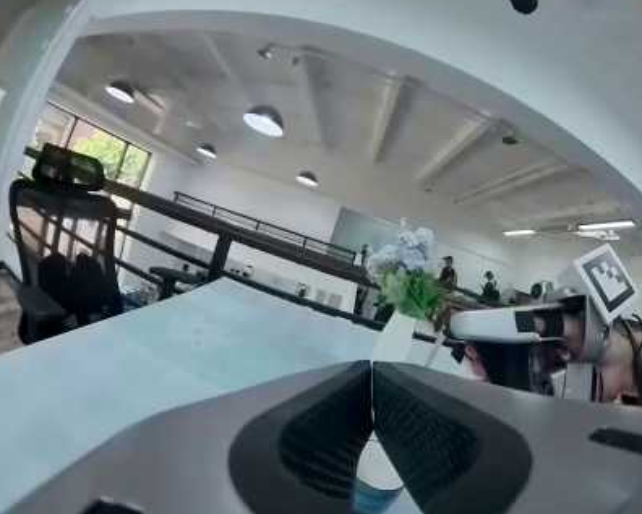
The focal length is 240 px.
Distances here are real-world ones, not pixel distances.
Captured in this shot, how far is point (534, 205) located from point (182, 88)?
8.46 meters

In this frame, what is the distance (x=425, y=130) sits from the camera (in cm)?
397.7

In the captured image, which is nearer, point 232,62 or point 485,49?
point 485,49

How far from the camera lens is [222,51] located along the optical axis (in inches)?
128.67

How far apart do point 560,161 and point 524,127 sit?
3.04 m

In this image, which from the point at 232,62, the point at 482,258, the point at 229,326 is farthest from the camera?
the point at 482,258

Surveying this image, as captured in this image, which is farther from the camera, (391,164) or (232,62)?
(391,164)

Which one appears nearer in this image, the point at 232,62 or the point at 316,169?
the point at 232,62

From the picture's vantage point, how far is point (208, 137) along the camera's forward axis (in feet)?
19.83

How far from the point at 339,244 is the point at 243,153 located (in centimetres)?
346.8

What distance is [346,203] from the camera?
591.3 centimetres

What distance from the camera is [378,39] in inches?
39.84

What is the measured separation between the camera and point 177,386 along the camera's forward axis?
1.260 ft

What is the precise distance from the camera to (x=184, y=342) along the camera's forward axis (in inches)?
20.25

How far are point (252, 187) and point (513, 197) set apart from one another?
6506 millimetres

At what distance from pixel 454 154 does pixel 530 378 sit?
4.95 meters

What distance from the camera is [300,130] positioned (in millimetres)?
5651

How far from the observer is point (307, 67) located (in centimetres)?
327.1

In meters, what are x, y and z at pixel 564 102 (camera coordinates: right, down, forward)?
(1.475, -0.975, 0.885)

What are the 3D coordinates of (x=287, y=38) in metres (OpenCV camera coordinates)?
(-0.271, -1.352, 1.230)

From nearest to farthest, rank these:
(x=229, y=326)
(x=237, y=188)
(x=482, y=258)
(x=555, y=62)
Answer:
(x=229, y=326) < (x=555, y=62) < (x=482, y=258) < (x=237, y=188)

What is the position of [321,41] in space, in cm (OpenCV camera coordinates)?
(-5.3, -127.7, 117.3)

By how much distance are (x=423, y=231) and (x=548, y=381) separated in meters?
0.35
